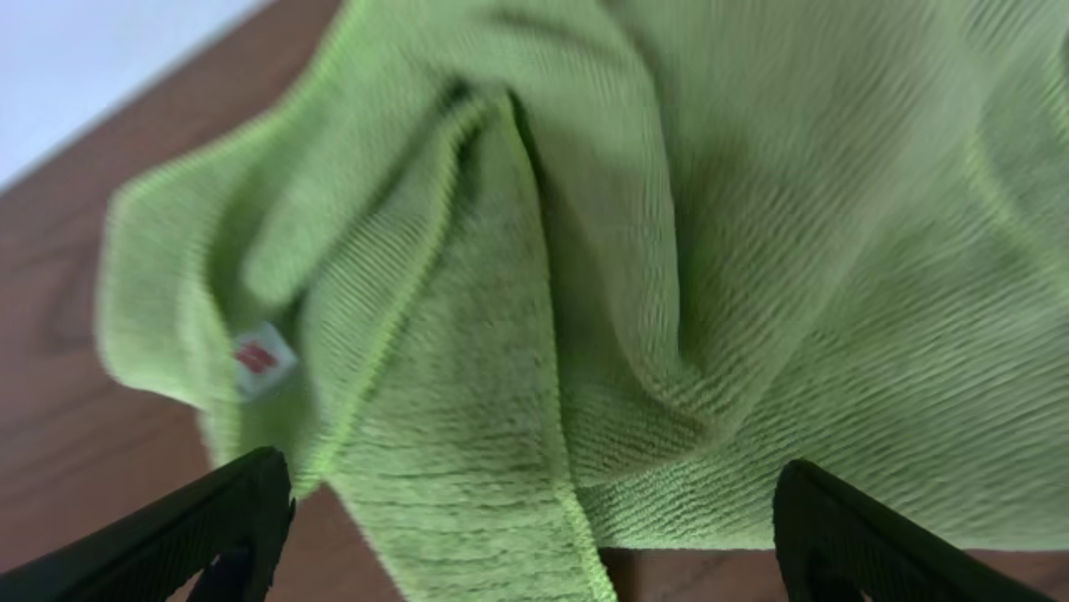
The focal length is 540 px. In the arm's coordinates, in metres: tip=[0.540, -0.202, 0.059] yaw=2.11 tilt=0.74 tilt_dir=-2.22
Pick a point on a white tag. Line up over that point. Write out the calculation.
White tag: at (264, 357)
Spot straight below the gripper: (580, 481)
Gap right in the picture ≈ -0.090 m
Gap up in the picture ≈ 0.032 m
Picture right, in the arm's axes = (cos(yaw), sin(yaw)) = (cos(2.11), sin(2.11)) = (-0.513, 0.858)
Picture up, in the arm's axes = (-sin(yaw), cos(yaw)) = (-0.858, -0.513)
Move = gap right × picture right + gap up × picture up = -0.090 × (-0.513, 0.858) + 0.032 × (-0.858, -0.513) = (0.019, -0.094) m
Goal = tip + move = (0.540, -0.202) + (0.019, -0.094) = (0.559, -0.296) m
Distance to move = √(0.019² + (-0.094)²) = 0.096 m
Lined up already (within 0.02 m)? 0.096 ≥ 0.02, so no
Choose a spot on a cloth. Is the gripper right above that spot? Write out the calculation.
Cloth: at (640, 241)
Spot straight below the gripper: (580, 481)
Gap right in the picture ≈ 0.019 m
Gap up in the picture ≈ 0.055 m
Picture right, in the arm's axes = (cos(yaw), sin(yaw)) = (cos(2.11), sin(2.11)) = (-0.513, 0.858)
Picture up, in the arm's axes = (-sin(yaw), cos(yaw)) = (-0.858, -0.513)
Move = gap right × picture right + gap up × picture up = 0.019 × (-0.513, 0.858) + 0.055 × (-0.858, -0.513) = (-0.057, -0.012) m
Goal = tip + move = (0.540, -0.202) + (-0.057, -0.012) = (0.483, -0.214) m
Distance to move = √((-0.057)² + (-0.012)²) = 0.058 m
Lined up (within 0.02 m)? 0.058 ≥ 0.02, so no
